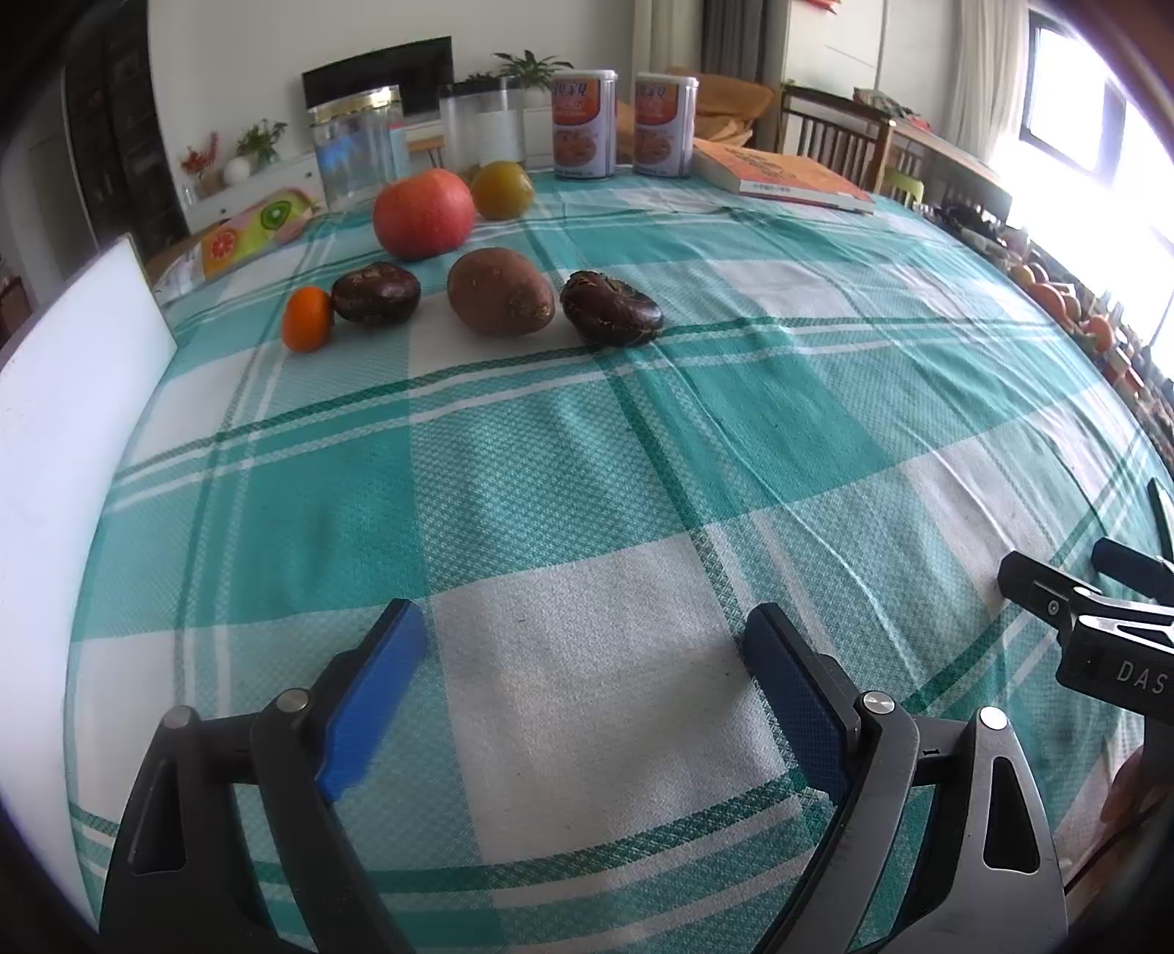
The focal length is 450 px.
### First claim: the dark round fruit at pixel 376,293 is closer to the camera than the yellow-green citrus. Second claim: the yellow-green citrus is closer to the camera than the dark round fruit at pixel 376,293. Which should be accepted, the second claim or the first claim?
The first claim

### If a ripple spread out evenly in all directions from the camera, which object would it pass first, the brown oval fruit at pixel 501,290 or the yellow-green citrus?
The brown oval fruit

### If this picture were rotated 180 degrees, would the dark wrinkled fruit at pixel 610,307 end up to the right or left of the dark round fruit at pixel 376,293?
Left

### Seen through the front of a slide of this image, which side holds the dark round fruit at pixel 376,293, left or right?
Left

